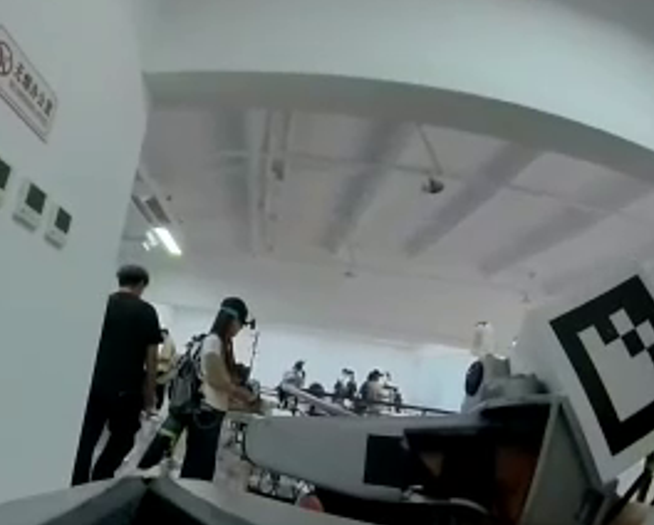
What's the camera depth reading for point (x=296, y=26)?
1.39m
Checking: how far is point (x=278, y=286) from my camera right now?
5.43m
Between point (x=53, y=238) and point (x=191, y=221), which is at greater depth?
Point (x=191, y=221)
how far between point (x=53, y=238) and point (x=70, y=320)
0.26m
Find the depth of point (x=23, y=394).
0.62m
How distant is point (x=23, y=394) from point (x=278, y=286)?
4.81m
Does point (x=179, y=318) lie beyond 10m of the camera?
No
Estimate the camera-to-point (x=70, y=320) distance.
0.83m
